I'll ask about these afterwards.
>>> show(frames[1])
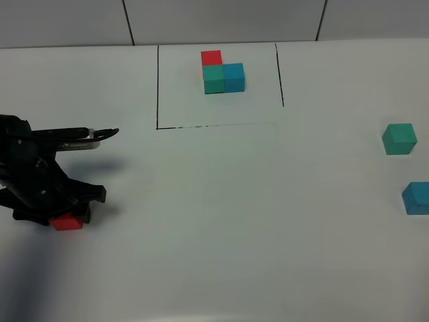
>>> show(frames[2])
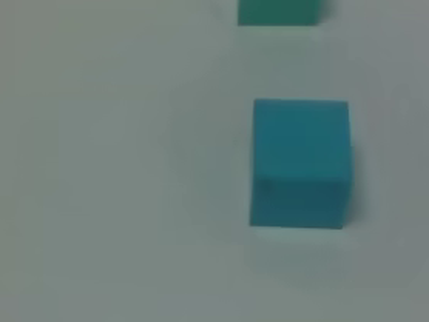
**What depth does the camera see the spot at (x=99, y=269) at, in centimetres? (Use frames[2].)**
It's 39.0 cm away.

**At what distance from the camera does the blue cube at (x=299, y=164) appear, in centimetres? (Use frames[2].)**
38.0 cm, roughly.

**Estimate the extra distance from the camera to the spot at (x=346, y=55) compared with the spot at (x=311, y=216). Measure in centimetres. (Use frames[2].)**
Around 6.8 cm deeper.

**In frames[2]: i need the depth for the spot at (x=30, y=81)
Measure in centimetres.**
Maybe 45.2 cm.

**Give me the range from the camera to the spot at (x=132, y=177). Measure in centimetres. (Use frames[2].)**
Somewhere near 41.9 cm.

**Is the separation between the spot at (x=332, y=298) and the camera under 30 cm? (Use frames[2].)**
nope

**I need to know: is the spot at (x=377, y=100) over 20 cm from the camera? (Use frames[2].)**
yep

